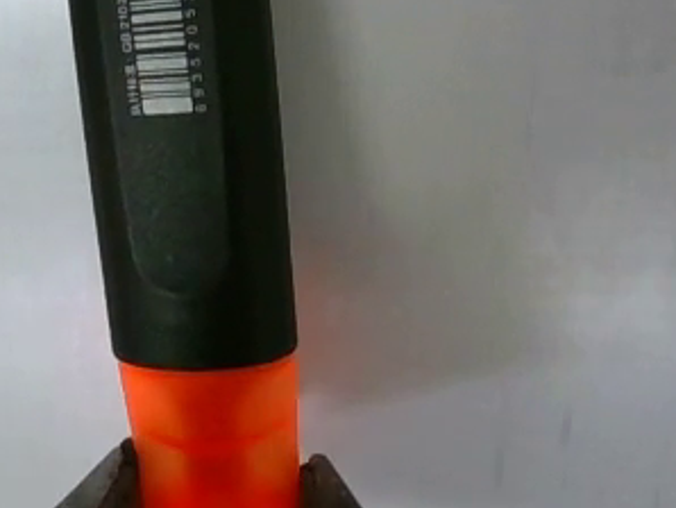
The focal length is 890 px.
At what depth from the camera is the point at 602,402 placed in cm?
14.9

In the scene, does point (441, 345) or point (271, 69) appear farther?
point (441, 345)

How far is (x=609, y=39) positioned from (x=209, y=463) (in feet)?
0.258

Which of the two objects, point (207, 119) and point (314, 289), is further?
point (314, 289)

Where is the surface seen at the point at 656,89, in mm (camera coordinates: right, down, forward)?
(42, -22, 126)

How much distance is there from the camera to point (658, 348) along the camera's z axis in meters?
0.144

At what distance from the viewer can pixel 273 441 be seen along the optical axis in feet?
0.421

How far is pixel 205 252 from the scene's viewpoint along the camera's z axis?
0.114 metres

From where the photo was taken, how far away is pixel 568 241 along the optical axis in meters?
0.137

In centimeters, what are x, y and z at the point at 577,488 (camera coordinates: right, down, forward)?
(4.2, 4.2, 15.8)

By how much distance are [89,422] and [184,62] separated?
78mm

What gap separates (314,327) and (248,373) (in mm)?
26

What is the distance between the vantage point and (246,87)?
0.111 metres

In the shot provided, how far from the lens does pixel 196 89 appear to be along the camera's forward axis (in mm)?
109

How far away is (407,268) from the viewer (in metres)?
0.140

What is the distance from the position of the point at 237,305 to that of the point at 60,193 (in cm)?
4.0

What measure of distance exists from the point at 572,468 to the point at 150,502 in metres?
0.074

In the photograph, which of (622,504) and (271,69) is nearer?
(271,69)

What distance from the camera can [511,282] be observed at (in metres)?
0.140

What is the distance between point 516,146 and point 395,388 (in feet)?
0.149

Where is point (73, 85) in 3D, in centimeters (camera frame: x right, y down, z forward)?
(-3.9, -2.5, 13.0)
